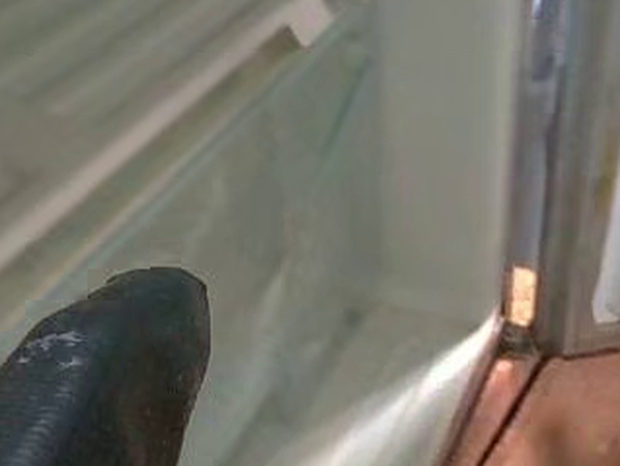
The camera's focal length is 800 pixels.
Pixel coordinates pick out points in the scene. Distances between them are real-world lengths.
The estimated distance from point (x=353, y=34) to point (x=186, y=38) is 11.0 centimeters.
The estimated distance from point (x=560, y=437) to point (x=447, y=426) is 10.5 centimeters.
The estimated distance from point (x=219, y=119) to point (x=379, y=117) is 15.4 centimeters.
